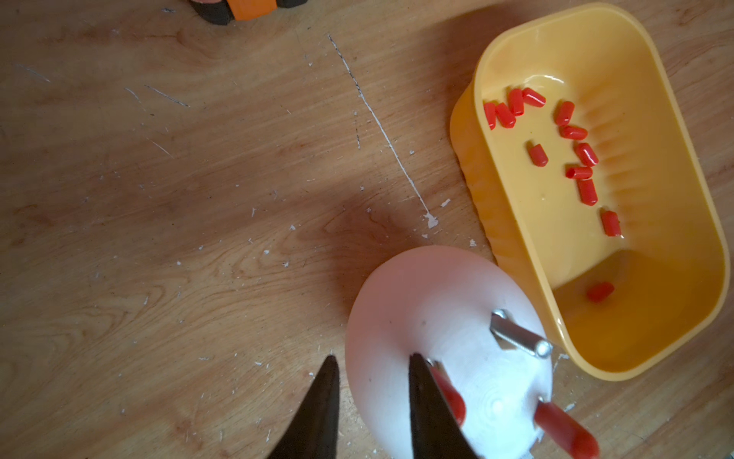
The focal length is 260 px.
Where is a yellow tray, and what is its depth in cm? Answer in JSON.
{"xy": [582, 54], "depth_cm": 22.5}
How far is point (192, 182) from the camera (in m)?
0.198
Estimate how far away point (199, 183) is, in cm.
19.8
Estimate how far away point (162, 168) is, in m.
0.195
